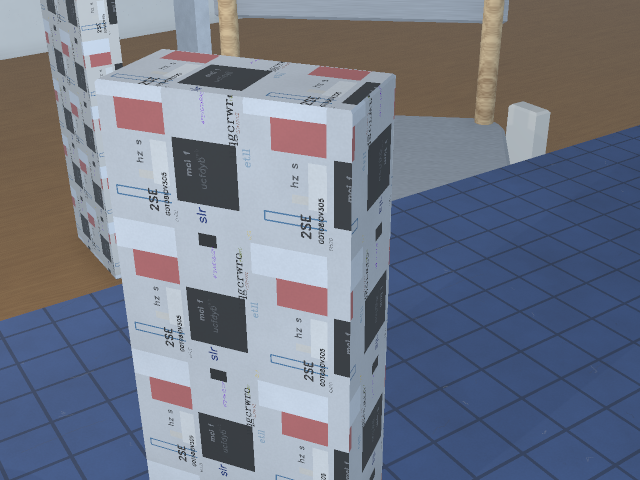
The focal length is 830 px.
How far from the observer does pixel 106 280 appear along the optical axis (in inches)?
68.57

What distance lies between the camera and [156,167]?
0.27 meters

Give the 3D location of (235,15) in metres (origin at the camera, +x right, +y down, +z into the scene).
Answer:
(-0.123, -0.326, 1.207)

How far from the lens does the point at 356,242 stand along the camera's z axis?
10.13 inches

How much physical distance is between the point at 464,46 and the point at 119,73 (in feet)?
10.67

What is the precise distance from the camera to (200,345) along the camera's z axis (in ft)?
0.97

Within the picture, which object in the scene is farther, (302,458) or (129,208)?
(302,458)

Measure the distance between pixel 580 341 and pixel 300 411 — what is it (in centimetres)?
22.5

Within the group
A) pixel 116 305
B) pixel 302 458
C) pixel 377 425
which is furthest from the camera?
pixel 116 305

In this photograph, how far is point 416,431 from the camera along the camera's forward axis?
39.4cm

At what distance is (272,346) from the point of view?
0.929 feet

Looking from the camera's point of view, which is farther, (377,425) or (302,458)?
(377,425)

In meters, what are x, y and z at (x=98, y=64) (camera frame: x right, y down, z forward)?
(-0.410, -0.325, 1.539)

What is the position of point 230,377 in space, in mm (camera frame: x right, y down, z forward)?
(-32, 49, 297)

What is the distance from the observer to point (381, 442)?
1.096 feet

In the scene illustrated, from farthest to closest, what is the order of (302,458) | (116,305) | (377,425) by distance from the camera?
(116,305)
(377,425)
(302,458)

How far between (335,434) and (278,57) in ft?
10.05

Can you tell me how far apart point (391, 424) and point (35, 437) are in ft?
0.55

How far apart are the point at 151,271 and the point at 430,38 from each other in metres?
3.35

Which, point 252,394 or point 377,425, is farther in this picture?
point 377,425

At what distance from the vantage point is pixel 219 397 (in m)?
0.30

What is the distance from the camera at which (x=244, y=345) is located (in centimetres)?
28.8

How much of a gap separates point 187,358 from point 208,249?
4.9 centimetres
